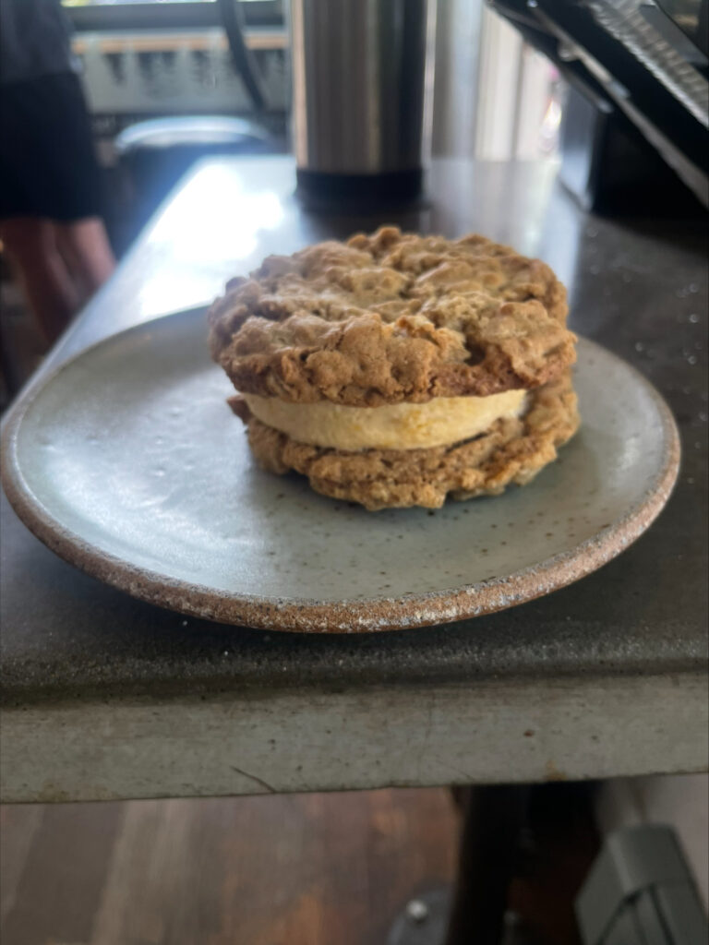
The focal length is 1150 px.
the top cookie @ (392, 323) camera range: 287 millimetres.
true-size winner the vanilla ice cream filling vs the top cookie @ (392, 323): The top cookie.
distance camera to the bottom cookie @ (428, 466): 287 millimetres.
